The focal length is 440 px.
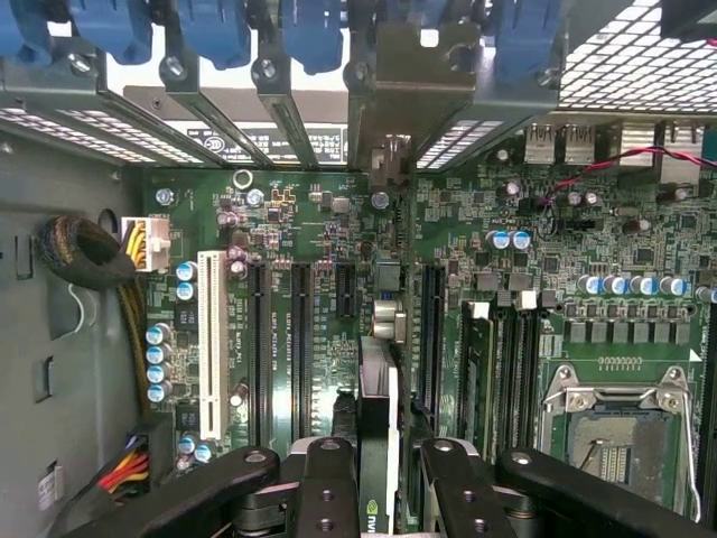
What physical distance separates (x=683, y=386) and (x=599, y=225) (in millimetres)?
93

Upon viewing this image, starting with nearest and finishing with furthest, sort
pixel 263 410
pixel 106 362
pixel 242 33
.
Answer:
1. pixel 242 33
2. pixel 106 362
3. pixel 263 410

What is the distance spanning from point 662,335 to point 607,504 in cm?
16.2

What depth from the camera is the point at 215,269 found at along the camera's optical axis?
0.196 metres

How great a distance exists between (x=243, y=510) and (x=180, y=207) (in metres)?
0.151

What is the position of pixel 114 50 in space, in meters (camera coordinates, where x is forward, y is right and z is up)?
(0.087, -0.048, 0.045)

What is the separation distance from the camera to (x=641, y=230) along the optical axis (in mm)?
203

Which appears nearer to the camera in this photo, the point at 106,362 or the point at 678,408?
the point at 106,362

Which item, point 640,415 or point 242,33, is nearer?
point 242,33

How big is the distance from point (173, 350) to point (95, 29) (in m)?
0.154

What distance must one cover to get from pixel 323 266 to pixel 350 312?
25mm

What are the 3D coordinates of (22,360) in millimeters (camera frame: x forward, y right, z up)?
(141, -108, -28)

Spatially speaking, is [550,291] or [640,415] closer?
[550,291]

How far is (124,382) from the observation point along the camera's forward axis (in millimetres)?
202

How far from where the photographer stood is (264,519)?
90 millimetres

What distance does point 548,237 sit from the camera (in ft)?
0.689

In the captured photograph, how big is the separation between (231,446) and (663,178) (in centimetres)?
22.7

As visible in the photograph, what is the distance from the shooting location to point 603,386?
215 millimetres

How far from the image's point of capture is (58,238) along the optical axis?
0.143m

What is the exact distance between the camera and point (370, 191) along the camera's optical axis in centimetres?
20.6

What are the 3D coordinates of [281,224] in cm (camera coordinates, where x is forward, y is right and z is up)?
(20.7, -3.5, 2.3)

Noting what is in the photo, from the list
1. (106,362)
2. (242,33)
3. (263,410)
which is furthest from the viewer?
(263,410)

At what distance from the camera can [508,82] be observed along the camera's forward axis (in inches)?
3.80
